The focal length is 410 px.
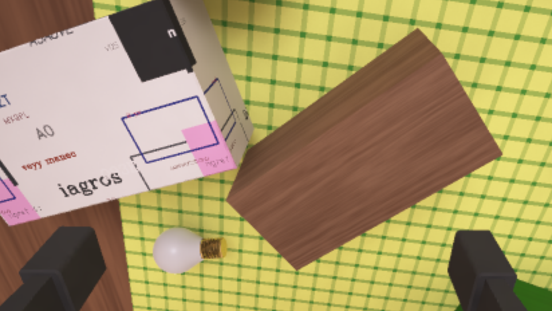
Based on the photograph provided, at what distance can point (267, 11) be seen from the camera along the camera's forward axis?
0.620 ft

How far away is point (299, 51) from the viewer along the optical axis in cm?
19.5

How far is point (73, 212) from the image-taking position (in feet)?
0.837

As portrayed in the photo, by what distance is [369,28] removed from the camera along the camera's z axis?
18.6 cm

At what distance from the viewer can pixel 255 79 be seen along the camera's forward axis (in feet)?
0.668

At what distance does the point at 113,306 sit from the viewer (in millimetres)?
288

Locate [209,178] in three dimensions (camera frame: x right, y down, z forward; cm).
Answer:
(-3.6, 1.3, 23.2)

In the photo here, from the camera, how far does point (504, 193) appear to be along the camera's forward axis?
0.697 feet

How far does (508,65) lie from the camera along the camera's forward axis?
18.4 centimetres

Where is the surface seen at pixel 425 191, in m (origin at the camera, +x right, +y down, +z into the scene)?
(0.061, 0.014, 0.164)
